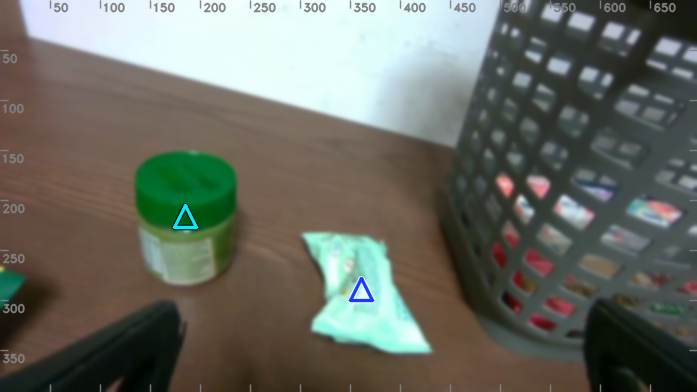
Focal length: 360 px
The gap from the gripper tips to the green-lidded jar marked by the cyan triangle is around seventeen centimetres.
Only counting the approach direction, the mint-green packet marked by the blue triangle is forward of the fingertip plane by twelve centimetres.
